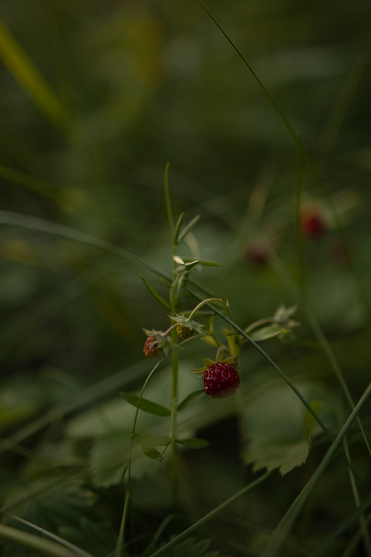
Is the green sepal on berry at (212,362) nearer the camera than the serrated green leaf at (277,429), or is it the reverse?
It's the green sepal on berry.
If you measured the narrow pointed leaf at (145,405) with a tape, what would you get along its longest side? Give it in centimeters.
My estimate is 1.8 cm.
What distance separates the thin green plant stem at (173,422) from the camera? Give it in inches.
I'd say 6.5 in.
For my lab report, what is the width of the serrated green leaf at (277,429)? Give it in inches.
That'd be about 1.1 in.
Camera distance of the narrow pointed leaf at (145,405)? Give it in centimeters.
Maybe 17.4 cm.
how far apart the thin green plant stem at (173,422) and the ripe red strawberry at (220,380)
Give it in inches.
Estimated: 0.8 in.
